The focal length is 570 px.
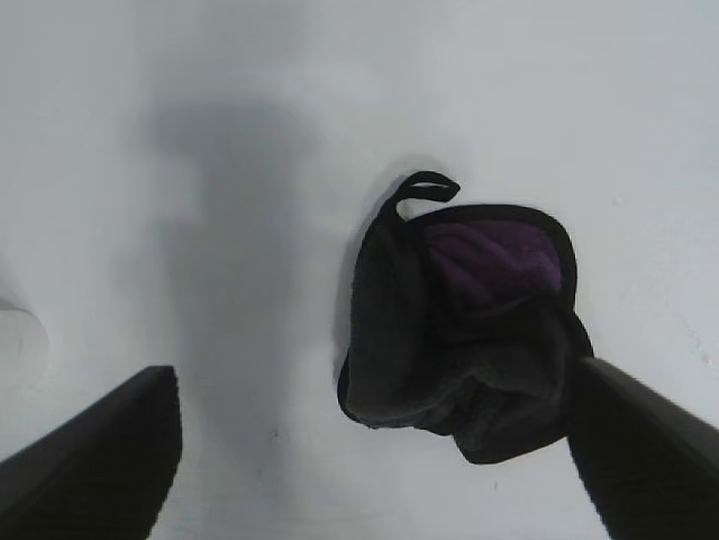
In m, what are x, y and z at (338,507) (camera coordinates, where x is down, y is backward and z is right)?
(0.125, -0.290, -0.012)

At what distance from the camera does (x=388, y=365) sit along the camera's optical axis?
0.847 ft

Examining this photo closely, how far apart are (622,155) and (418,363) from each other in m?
0.129

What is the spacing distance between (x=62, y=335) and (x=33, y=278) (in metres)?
0.039

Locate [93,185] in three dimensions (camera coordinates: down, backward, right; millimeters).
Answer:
(-42, -335, -155)

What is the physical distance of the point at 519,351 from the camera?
0.247 meters

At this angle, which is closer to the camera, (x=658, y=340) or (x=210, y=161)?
(x=658, y=340)

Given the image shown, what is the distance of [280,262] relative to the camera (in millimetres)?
301

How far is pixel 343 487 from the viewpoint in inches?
11.39

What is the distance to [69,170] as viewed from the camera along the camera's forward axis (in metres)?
0.340

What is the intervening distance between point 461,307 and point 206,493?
17.1 cm

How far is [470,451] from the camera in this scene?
0.265m

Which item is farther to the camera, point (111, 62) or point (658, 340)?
point (111, 62)

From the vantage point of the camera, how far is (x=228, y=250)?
0.310 meters

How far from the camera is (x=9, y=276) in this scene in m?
0.348

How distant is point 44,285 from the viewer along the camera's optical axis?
0.343 metres

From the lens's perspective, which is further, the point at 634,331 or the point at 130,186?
the point at 130,186

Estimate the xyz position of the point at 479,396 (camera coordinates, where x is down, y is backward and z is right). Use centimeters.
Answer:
(6.1, -25.4, 5.1)

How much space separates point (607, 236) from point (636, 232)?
12 millimetres

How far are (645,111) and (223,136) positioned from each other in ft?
0.683

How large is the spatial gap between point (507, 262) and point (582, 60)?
0.099m
